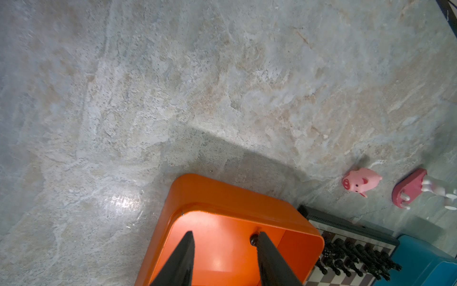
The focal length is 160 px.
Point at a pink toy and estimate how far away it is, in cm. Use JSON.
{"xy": [362, 180], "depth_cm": 23.5}
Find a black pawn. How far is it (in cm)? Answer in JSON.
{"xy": [337, 264], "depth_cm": 27.8}
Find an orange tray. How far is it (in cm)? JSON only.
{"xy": [208, 206], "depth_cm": 13.6}
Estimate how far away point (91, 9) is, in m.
0.124
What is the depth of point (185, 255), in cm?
7.4
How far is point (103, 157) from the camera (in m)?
0.153
